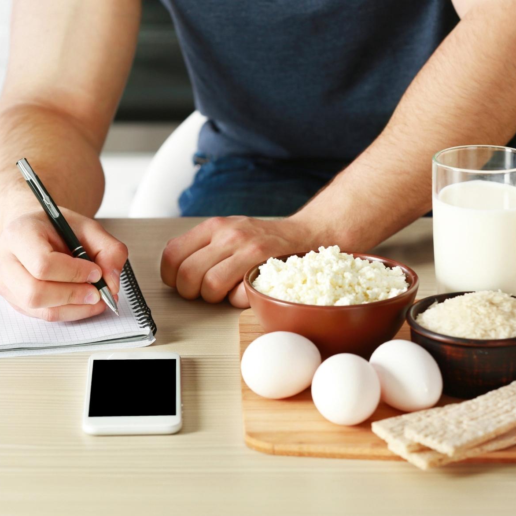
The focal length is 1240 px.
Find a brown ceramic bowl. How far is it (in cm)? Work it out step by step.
Pixel: (336, 317)
Edges: (255, 313), (403, 317)
Size in the image = √((403 − 255)² + (317 − 313)²) = 148 px
Real size ≈ 9.5 cm
Depth = focal length × real size / size in the image = 1240 × 9.5 / 148 = 79.6 cm
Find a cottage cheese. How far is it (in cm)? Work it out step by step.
Pixel: (329, 279)
Edges: (256, 277), (409, 285)
Size in the image = √((409 − 256)² + (285 − 277)²) = 153 px
Real size ≈ 10.0 cm
Depth = focal length × real size / size in the image = 1240 × 10.0 / 153 = 81.0 cm
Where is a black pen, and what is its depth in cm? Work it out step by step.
Pixel: (62, 226)
Edges: (20, 160), (118, 313)
Size in the image = √((118 − 20)² + (313 − 160)²) = 182 px
Real size ≈ 13.1 cm
Depth = focal length × real size / size in the image = 1240 × 13.1 / 182 = 89.3 cm
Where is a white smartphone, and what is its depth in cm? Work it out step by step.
Pixel: (133, 394)
Edges: (84, 400), (179, 386)
Size in the image = √((179 − 84)² + (400 − 386)²) = 96 px
Real size ≈ 6.1 cm
Depth = focal length × real size / size in the image = 1240 × 6.1 / 96 = 78.8 cm
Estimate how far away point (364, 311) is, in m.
0.78
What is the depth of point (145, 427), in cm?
75.8
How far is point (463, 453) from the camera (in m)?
0.70
